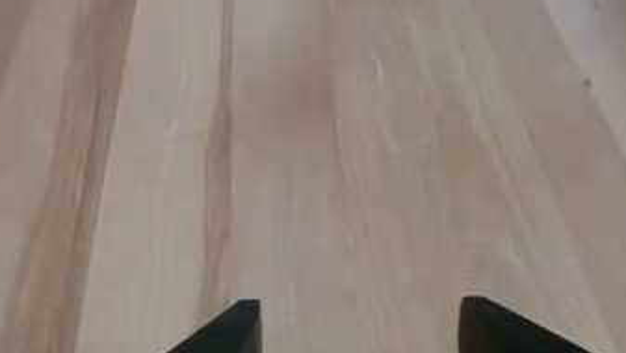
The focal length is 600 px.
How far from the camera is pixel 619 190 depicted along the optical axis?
27.0 centimetres

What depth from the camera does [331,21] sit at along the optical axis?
0.317 meters

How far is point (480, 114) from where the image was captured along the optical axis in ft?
0.944

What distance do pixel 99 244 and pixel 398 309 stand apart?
106 millimetres

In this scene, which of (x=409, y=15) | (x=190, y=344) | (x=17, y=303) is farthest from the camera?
(x=409, y=15)

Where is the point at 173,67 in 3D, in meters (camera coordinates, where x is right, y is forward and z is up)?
(-0.062, 0.271, 0.048)

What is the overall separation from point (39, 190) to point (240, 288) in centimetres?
8.1

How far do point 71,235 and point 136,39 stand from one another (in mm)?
111

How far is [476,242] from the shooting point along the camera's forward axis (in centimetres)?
23.6

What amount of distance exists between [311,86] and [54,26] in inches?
4.70

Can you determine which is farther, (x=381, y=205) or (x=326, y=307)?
(x=381, y=205)

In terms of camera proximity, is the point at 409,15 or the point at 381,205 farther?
the point at 409,15

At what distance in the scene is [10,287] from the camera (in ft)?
0.617

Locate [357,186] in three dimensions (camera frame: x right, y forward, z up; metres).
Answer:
(0.018, 0.244, -0.004)

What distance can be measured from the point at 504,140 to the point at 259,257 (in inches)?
5.24

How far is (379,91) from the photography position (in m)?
0.286

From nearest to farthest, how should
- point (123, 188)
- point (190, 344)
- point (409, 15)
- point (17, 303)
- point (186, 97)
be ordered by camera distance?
point (190, 344) → point (17, 303) → point (123, 188) → point (186, 97) → point (409, 15)

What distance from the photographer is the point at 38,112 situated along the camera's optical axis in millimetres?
240

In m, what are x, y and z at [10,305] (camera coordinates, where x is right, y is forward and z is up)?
(-0.095, 0.184, -0.040)

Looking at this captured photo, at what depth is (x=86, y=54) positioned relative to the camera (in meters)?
0.266

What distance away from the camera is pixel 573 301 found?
0.225m

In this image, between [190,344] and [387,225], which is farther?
[387,225]

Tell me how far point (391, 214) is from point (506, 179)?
6.0 cm
